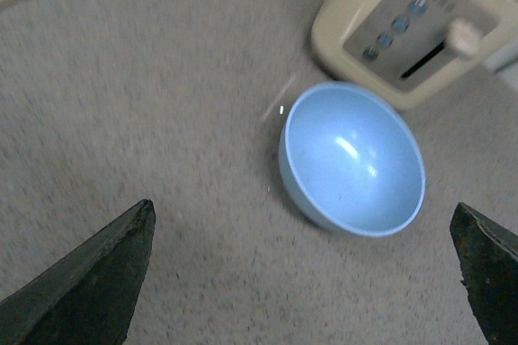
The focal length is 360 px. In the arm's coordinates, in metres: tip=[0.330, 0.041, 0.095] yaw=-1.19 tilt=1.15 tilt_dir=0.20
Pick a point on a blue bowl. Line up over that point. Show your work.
Blue bowl: at (352, 168)
Where the gripper would land: (175, 312)
Error right in the picture ~ 0.148 m
Error up in the picture ~ 0.139 m
Picture right, in the arm's axes = (cos(yaw), sin(yaw)) = (cos(-1.19), sin(-1.19)) = (0.372, -0.928)
Picture up, in the arm's axes = (-sin(yaw), cos(yaw)) = (0.928, 0.372)
Move = error right * picture right + error up * picture up = 0.148 * (0.372, -0.928) + 0.139 * (0.928, 0.372) = (0.184, -0.086) m
Goal = tip + move = (0.330, 0.041) + (0.184, -0.086) = (0.514, -0.045) m
Length of the move = sqrt(0.184**2 + (-0.086)**2) = 0.203 m
Lined up to begin with (within 0.02 m)? 0.203 >= 0.02, so no
